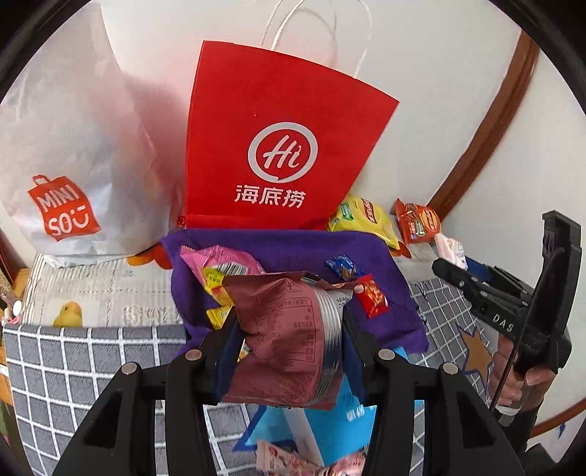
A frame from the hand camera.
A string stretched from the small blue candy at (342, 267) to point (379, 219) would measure 17.6 centimetres.
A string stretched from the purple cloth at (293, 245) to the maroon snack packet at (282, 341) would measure 26.2 centimetres.
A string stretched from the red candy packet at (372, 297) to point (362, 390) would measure 27.6 centimetres.
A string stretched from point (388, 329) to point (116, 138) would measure 42.0 centimetres.
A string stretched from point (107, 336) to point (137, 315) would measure 5.0 centimetres.
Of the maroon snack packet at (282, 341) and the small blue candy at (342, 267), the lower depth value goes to the maroon snack packet.
